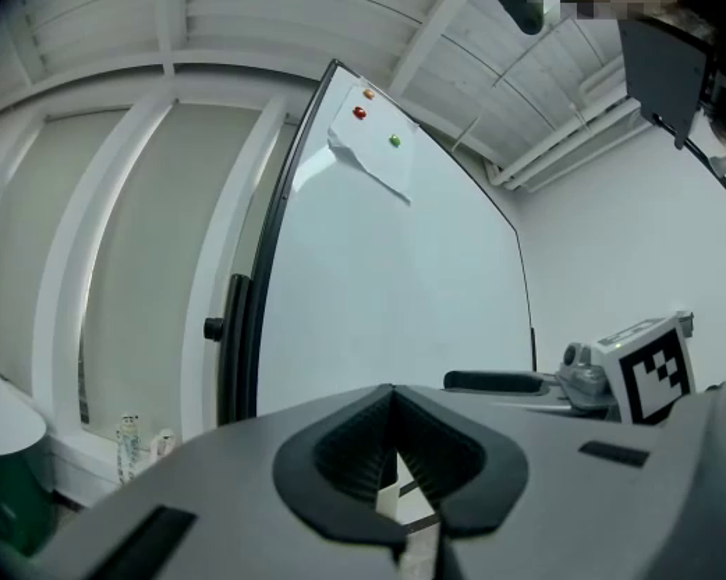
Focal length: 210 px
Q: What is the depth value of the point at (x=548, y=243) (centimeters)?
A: 148.0cm
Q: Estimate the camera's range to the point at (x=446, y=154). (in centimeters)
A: 60.3cm
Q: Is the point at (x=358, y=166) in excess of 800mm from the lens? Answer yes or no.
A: no
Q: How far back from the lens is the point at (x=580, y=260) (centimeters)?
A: 118.2cm
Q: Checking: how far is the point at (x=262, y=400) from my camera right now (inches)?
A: 8.2in
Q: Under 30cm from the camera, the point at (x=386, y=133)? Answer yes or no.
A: no
